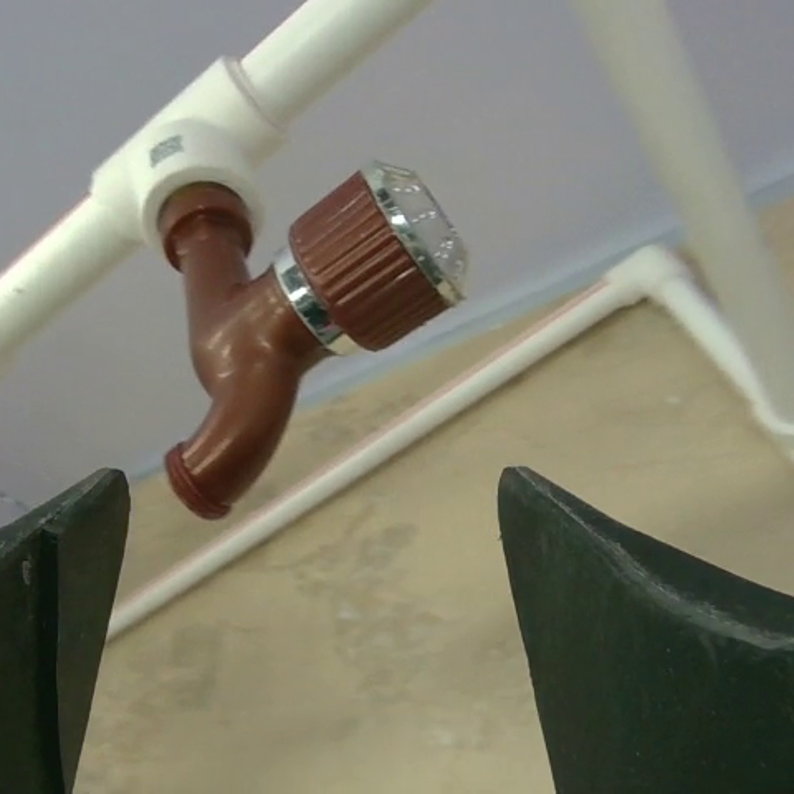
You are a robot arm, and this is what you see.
Query: What's the remaining forward stroke to the thin pipe near 763,298? Answer in inches. Round it. Don't use digits.
Result: Six inches
Query: What's the horizontal offset of the thin pipe near 763,298 from the tool tip in this view? Answer in inches. Round it. Don't use digits.
Result: Eight inches right
